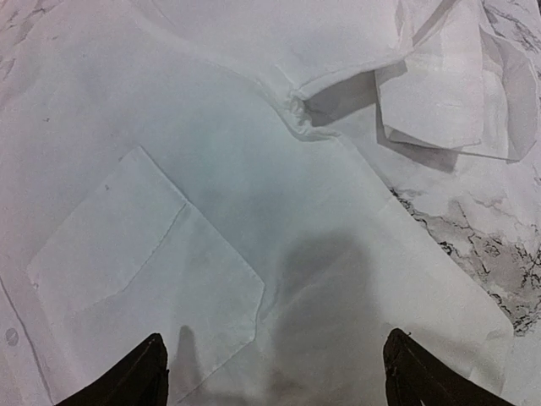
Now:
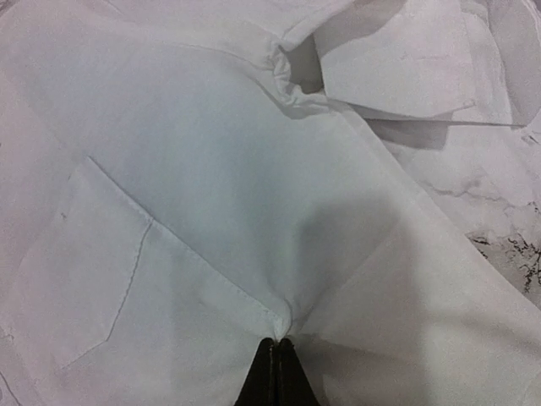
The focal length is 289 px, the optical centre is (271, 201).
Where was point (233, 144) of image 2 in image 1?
[356, 136]
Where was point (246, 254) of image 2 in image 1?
[357, 214]
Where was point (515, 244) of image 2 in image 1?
[518, 250]
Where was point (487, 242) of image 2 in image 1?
[501, 243]
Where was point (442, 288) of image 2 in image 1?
[471, 265]
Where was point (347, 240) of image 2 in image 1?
[419, 218]
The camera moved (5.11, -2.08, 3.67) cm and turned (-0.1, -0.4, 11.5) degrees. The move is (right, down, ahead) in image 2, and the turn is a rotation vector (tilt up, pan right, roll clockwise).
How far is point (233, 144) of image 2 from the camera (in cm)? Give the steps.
In image 1: (356, 136)
Lens distortion: small
Corrected for the turn = (356, 136) rotated by (0.1, 0.4, -11.5) degrees = (343, 119)
Disparity in x = 343 - 233 = 110 px
Pixels from centre = 343 - 271 = 72 px
Depth = (focal length * move right - pixels from centre * move ahead) / disparity = (289 * 5.11 - 72 * 3.67) / 110 = (1476.79 - 264.24) / 110 = 1212.55 / 110 = 11.0 cm
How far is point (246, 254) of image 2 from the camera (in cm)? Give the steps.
In image 1: (357, 214)
Lens distortion: small
Corrected for the turn = (357, 214) rotated by (0.1, 0.4, -11.5) degrees = (360, 196)
Disparity in x = 360 - 246 = 114 px
Pixels from centre = 360 - 271 = 89 px
Depth = (focal length * move right - pixels from centre * move ahead) / disparity = (289 * 5.11 - 89 * 3.67) / 114 = (1476.79 - 326.63) / 114 = 1150.16 / 114 = 10.1 cm
